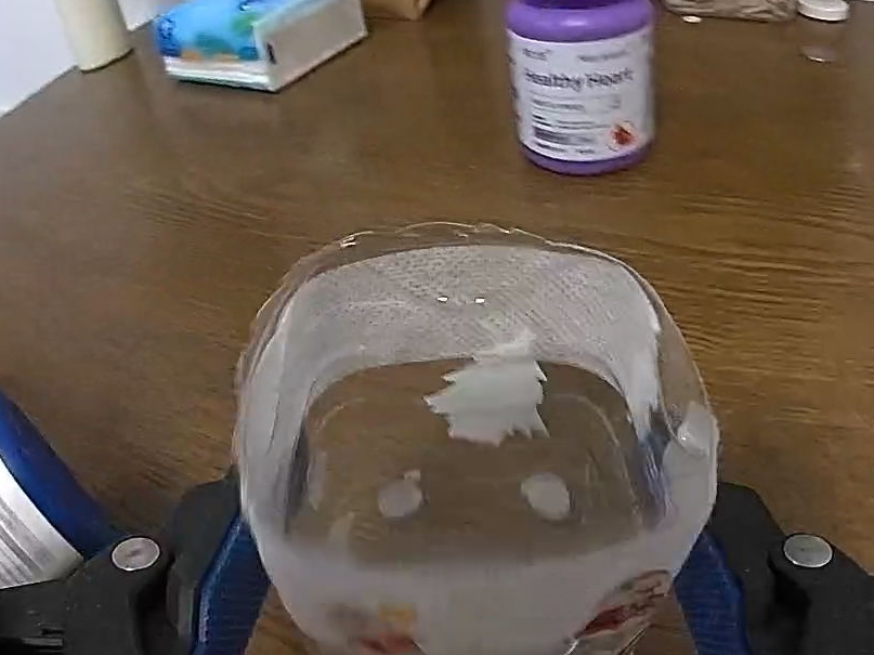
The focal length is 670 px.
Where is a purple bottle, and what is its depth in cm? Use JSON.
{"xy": [581, 54], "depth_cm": 25.7}
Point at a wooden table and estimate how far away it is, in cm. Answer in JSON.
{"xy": [862, 292], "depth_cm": 20.9}
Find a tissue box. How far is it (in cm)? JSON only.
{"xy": [261, 27], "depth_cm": 39.8}
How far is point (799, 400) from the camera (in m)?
0.18
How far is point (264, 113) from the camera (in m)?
0.40
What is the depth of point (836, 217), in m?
0.24
